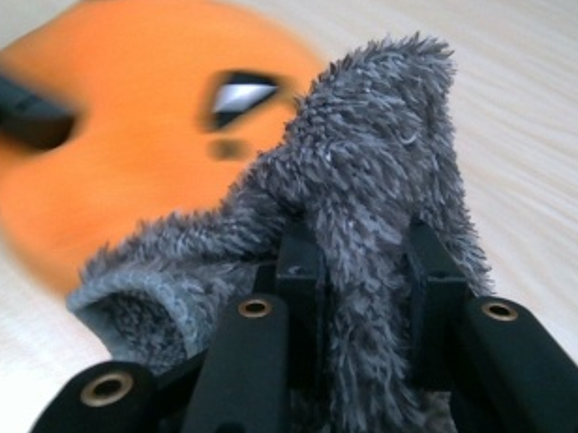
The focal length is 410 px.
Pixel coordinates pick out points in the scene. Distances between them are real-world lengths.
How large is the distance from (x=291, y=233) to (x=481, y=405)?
4.7 centimetres

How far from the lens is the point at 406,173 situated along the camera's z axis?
88 millimetres

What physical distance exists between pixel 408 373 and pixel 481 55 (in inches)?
11.47

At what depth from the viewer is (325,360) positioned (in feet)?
0.258

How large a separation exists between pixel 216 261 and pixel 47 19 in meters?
0.287

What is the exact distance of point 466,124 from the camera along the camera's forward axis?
0.810 ft

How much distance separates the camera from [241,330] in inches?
2.50

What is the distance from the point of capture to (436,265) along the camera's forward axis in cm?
7.4

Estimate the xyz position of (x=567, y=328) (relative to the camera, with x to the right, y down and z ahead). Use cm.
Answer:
(12.2, 4.9, 17.1)

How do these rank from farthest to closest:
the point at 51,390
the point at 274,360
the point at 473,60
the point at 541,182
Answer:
the point at 473,60 → the point at 541,182 → the point at 51,390 → the point at 274,360

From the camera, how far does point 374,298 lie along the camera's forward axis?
78 mm

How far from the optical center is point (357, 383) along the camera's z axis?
75mm

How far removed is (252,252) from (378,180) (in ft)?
0.109

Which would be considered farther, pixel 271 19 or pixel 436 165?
pixel 271 19

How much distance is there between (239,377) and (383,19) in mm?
326

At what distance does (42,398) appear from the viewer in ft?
0.489

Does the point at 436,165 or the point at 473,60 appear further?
the point at 473,60

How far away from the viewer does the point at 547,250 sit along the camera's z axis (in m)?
0.194

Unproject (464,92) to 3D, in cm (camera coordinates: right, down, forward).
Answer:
(11.8, -8.3, 26.5)

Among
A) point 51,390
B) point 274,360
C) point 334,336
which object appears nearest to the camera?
point 274,360

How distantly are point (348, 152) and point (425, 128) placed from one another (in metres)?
0.022

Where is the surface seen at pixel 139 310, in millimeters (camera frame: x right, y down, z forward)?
(-35, 22, 98)
